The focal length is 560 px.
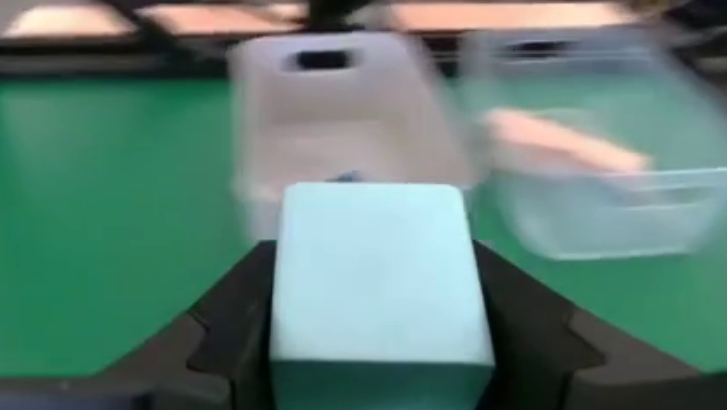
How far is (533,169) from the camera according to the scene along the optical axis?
1.223 ft

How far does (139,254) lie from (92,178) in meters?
0.095

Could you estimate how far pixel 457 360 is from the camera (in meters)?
0.076

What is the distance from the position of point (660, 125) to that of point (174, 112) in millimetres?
397

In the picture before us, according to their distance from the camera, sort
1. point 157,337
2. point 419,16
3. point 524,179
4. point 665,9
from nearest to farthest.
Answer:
point 157,337
point 524,179
point 419,16
point 665,9

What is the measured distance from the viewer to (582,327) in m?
0.073

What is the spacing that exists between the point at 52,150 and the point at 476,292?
17.41 inches

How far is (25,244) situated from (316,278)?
356 millimetres

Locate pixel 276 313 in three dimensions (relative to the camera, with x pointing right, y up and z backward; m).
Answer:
(-0.012, -0.014, -0.075)

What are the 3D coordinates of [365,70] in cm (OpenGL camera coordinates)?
(0.1, 11.0, -45.3)

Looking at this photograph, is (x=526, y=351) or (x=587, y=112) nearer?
(x=526, y=351)

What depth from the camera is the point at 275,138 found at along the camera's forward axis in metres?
0.456

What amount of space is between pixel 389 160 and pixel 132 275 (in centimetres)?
21.2

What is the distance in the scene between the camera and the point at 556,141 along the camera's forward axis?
45.9 centimetres

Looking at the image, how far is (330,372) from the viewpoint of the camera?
75mm

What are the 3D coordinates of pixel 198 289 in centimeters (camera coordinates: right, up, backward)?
(-10.4, -5.3, -34.5)

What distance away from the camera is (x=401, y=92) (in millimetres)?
448

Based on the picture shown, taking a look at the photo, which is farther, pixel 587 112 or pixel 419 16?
pixel 419 16

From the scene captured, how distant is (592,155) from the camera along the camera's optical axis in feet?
1.482

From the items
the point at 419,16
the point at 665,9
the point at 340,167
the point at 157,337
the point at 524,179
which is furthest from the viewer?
the point at 665,9

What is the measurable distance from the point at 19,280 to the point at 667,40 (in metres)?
0.619

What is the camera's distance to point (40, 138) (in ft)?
1.440

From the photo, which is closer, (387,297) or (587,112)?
(387,297)
